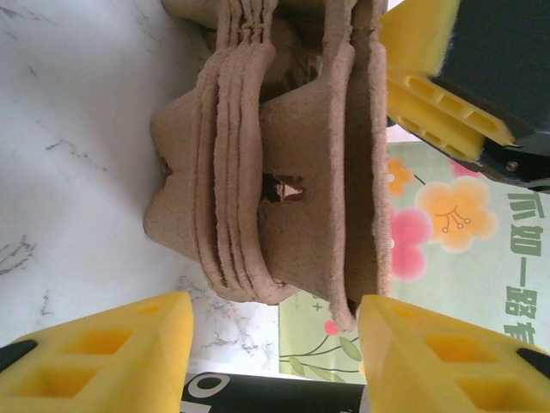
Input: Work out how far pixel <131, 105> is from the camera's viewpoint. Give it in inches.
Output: 5.5
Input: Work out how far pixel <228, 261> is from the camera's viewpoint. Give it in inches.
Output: 4.4
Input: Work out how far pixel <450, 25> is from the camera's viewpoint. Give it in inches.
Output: 3.9
